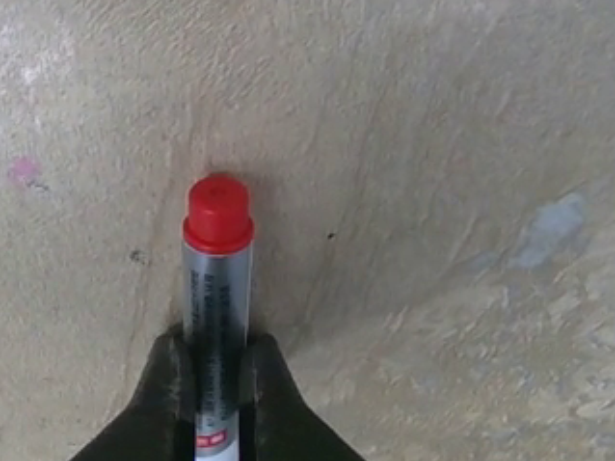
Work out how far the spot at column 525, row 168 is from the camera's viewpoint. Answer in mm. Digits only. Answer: 129
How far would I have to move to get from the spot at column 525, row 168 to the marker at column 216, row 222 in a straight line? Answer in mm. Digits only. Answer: 47
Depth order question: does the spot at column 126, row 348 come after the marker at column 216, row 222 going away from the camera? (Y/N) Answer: Y.
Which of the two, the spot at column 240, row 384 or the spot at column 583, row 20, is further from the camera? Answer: spot at column 240, row 384
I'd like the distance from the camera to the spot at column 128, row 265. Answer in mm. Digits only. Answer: 135
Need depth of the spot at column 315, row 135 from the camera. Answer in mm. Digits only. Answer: 123
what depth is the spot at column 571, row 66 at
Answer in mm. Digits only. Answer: 119
